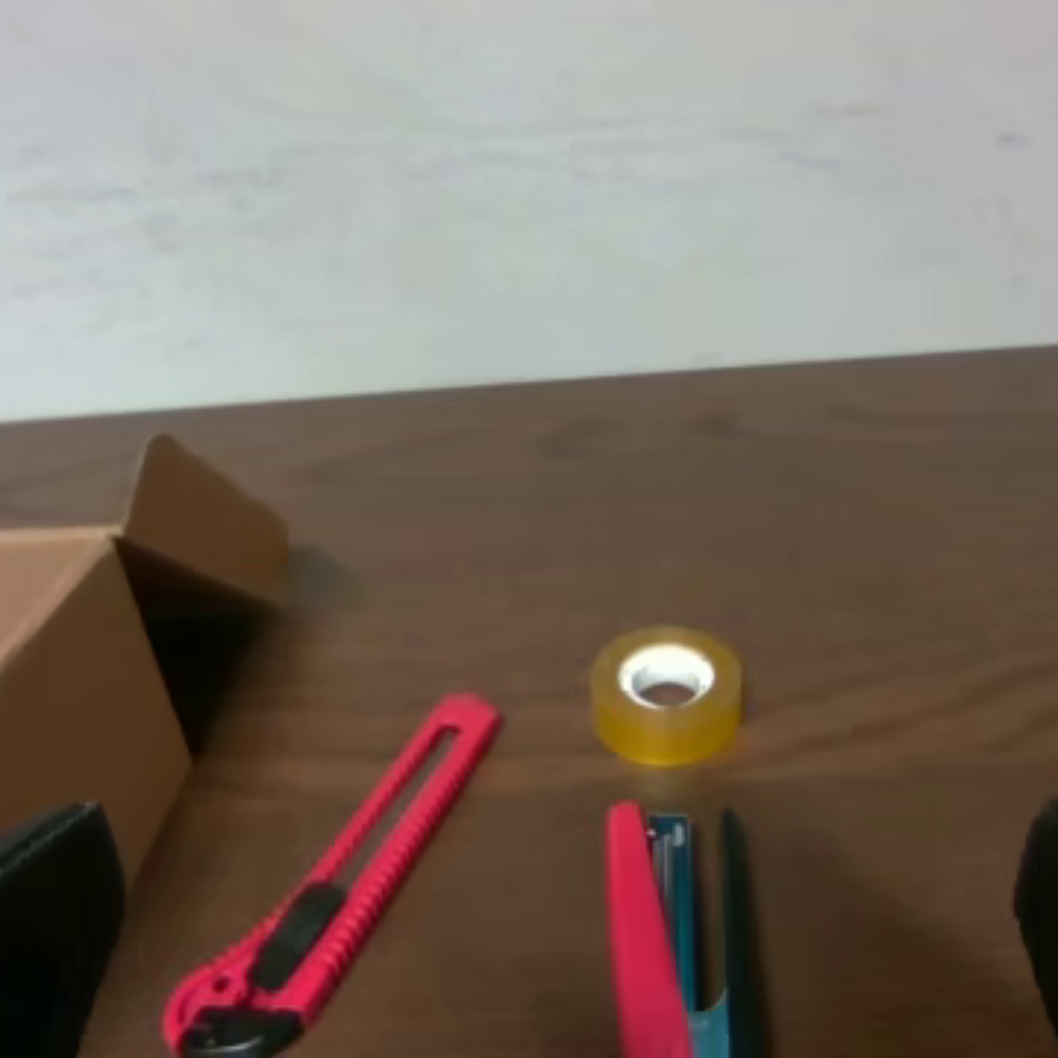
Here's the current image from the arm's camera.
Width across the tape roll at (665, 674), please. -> around 5.1 centimeters
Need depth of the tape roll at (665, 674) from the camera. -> around 35.7 centimeters
